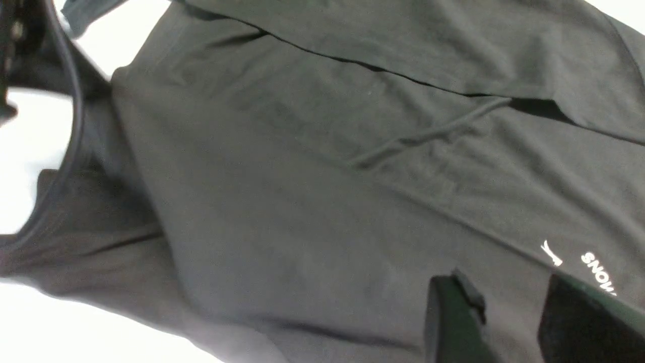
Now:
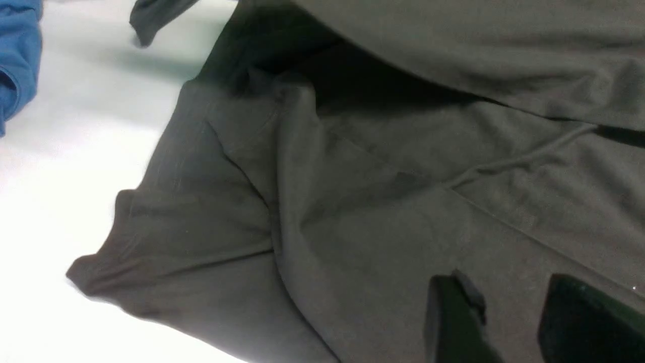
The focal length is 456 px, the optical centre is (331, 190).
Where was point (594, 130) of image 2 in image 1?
[507, 103]
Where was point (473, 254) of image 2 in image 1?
[397, 218]
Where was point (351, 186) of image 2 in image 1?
[281, 160]
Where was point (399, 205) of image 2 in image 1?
[328, 176]
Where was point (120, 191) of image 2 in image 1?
[42, 170]
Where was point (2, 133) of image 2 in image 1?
out of view
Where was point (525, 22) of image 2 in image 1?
[444, 13]
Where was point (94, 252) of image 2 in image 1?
[14, 232]
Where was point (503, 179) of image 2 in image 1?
[424, 150]
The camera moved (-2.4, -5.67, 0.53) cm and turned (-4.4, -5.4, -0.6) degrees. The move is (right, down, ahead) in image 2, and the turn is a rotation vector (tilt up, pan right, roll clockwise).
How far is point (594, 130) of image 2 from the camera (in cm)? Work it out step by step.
Match in image 1: (507, 103)
Lens distortion: small
With the camera's turn undone = (507, 103) rotated by (4.4, 5.4, 0.6) degrees = (563, 64)
Parallax in y = 64 − 130 = -66 px
Pixels from centre = 64 − 190 = -126 px
Depth = (focal length × move down − pixels from centre × move ahead) ÷ parallax = (456 × (-5.67) − (-126) × 0.53) ÷ (-66) = (-2585.52 − (-66.78)) ÷ (-66) = -2518.74 ÷ (-66) = 38.2 cm
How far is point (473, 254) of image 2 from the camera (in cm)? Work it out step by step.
Match in image 1: (397, 218)
Lens distortion: small
With the camera's turn undone = (397, 218) rotated by (4.4, 5.4, 0.6) degrees = (441, 184)
Parallax in y = 184 − 254 = -70 px
Pixels from centre = 184 − 190 = -6 px
Depth = (focal length × move down − pixels from centre × move ahead) ÷ parallax = (456 × (-5.67) − (-6) × 0.53) ÷ (-70) = (-2585.52 − (-3.18)) ÷ (-70) = -2582.34 ÷ (-70) = 36.9 cm
